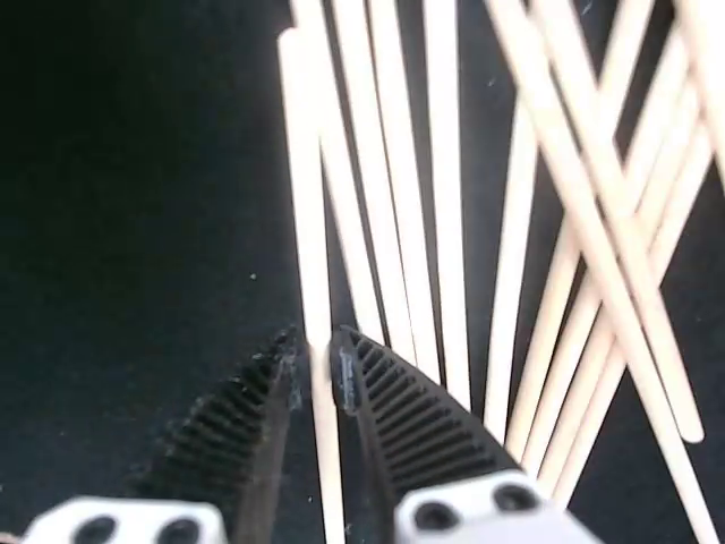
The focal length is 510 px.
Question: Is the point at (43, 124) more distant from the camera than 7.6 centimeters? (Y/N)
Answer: Y

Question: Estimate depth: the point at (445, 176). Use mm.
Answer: Looks like 116 millimeters.

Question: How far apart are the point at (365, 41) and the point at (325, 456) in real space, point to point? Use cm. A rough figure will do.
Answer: Approximately 11 centimeters.

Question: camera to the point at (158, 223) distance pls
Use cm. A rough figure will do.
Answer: 12 centimeters.

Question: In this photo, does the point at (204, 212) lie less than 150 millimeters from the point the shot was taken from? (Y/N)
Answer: Y

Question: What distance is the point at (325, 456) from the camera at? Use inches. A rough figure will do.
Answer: Depth: 6 inches.

